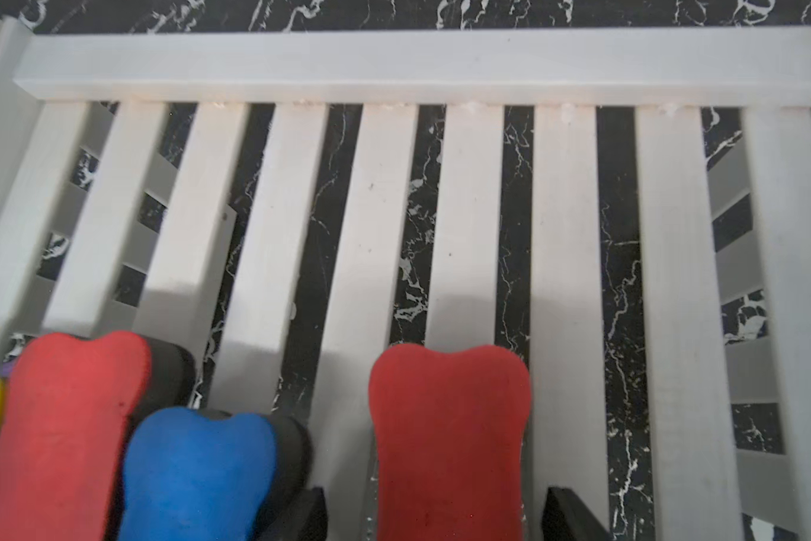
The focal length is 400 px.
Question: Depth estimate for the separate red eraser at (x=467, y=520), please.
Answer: 0.080 m

